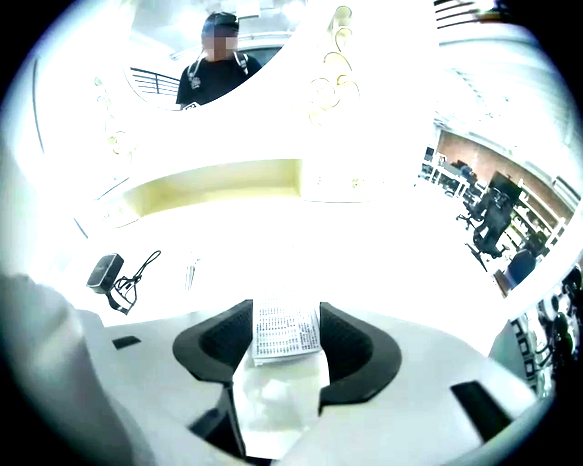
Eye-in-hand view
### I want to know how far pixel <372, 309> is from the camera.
It's 10.3 centimeters away.

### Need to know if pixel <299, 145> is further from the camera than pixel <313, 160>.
yes

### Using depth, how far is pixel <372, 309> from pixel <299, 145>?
The distance is about 31.2 centimeters.

